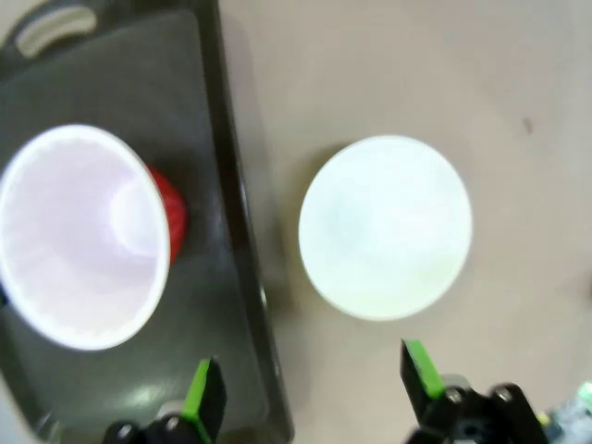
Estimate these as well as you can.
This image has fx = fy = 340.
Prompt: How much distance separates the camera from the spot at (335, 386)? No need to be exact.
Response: 269 millimeters from the camera.

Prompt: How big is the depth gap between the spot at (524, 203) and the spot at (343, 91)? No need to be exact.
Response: It's 47 millimeters farther away.

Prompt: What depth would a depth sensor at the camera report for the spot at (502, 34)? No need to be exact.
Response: The depth is 257 millimeters.

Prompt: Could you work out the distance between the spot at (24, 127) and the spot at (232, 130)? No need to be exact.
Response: Approximately 166 millimeters.

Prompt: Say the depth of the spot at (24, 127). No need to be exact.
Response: That's 190 millimeters.

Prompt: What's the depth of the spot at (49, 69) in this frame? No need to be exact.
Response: It's roughly 185 millimeters from the lens.

